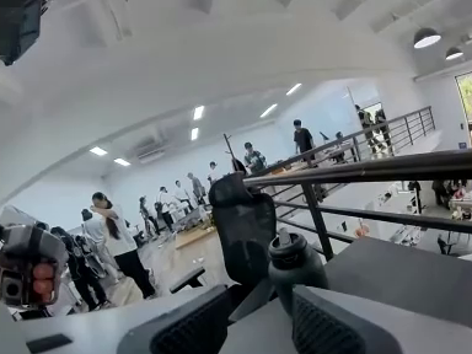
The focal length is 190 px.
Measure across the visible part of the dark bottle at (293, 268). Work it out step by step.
True size ≈ 12.2 cm
Endpoints: (270, 279), (318, 257)
Size in pixels = sqrt((318 - 270)^2 + (279 - 257)^2) = 53 px
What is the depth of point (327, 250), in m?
1.13
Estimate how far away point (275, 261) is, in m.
0.41
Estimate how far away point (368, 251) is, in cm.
56.2
